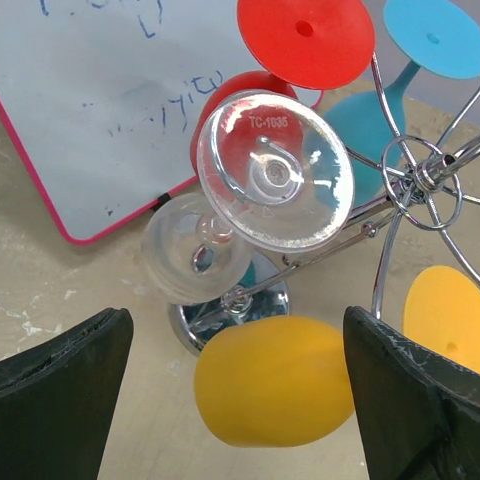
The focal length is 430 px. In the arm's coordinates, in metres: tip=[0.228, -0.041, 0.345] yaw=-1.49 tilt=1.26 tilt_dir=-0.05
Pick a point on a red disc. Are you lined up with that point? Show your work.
Red disc: at (309, 37)
Where the gripper would land, going straight down: (124, 390)
Error right in the picture ~ 0.036 m
Error up in the picture ~ 0.148 m
Picture right, in the arm's axes = (cos(yaw), sin(yaw)) = (cos(-1.49), sin(-1.49)) = (0.081, -0.997)
Picture up, in the arm's axes = (-sin(yaw), cos(yaw)) = (0.997, 0.081)
Move = error right * picture right + error up * picture up = 0.036 * (0.081, -0.997) + 0.148 * (0.997, 0.081) = (0.150, -0.024) m
Goal = tip + move = (0.228, -0.041) + (0.150, -0.024) = (0.378, -0.065) m
Distance to move = sqrt(0.150**2 + (-0.024)**2) = 0.152 m
Lined up (within 0.02 m)? 0.152 >= 0.02, so no
